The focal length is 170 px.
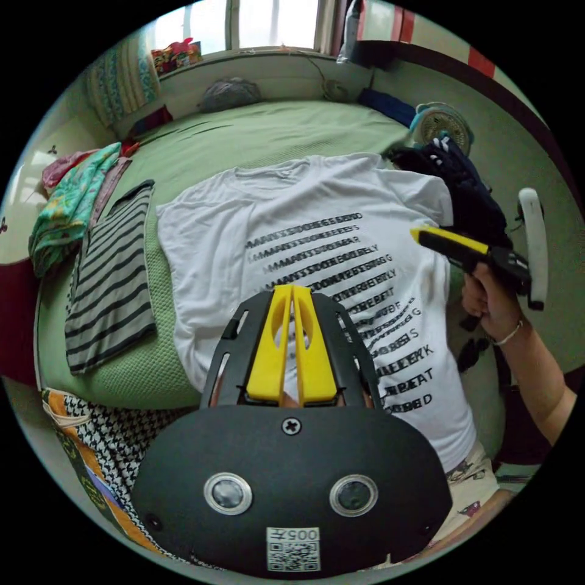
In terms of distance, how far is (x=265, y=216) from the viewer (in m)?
0.299

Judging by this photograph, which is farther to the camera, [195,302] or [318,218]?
[318,218]

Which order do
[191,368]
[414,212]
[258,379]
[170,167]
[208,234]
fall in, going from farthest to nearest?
[170,167] > [414,212] > [208,234] > [191,368] > [258,379]

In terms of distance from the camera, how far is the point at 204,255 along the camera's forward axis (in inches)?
10.48

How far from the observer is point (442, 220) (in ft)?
0.995

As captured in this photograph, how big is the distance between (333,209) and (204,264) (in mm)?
265

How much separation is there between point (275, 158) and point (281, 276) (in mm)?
361

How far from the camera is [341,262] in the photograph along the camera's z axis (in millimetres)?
278

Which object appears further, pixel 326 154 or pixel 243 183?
pixel 326 154

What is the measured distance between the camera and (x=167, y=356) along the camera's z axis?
227 mm

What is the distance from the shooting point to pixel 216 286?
256 mm

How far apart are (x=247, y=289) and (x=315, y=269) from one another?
11.4 cm

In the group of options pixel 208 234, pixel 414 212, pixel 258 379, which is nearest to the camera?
pixel 258 379

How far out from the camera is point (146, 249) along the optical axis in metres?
0.265

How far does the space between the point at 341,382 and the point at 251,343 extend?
45 mm

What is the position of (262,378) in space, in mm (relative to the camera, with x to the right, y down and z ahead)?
(-14, 34, 67)

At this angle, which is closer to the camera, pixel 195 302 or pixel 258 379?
pixel 258 379

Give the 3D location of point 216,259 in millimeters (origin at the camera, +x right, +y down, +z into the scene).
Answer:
(-133, -61, 267)

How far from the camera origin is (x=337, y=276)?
272 mm

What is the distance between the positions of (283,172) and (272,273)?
277 mm

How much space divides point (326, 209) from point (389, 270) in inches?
6.60

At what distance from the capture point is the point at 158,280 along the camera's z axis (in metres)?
0.255

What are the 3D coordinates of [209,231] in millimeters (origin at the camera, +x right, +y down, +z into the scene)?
(-157, -118, 280)
